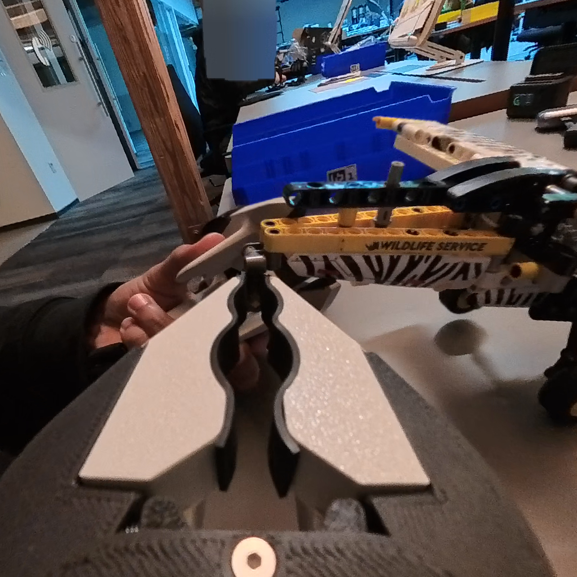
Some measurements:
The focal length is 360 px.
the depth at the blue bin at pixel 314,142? ~0.48m.
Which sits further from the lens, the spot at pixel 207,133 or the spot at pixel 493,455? The spot at pixel 207,133.
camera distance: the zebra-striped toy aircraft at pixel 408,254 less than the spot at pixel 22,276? Yes.
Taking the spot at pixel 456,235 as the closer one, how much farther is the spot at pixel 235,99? ~2.03m.
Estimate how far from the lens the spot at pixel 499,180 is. ~0.16m.
